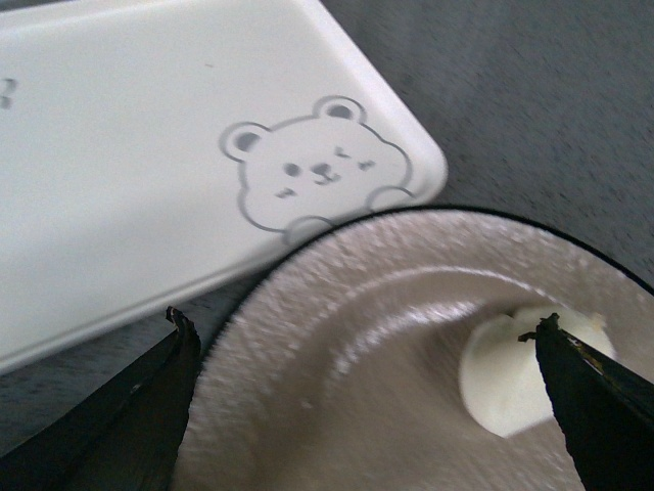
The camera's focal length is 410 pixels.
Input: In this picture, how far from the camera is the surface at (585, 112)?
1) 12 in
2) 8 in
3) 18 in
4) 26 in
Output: 1
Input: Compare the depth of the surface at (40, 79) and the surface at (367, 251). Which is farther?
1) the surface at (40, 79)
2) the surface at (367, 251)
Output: 1
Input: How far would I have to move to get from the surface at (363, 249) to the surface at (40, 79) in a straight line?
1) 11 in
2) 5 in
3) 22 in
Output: 1
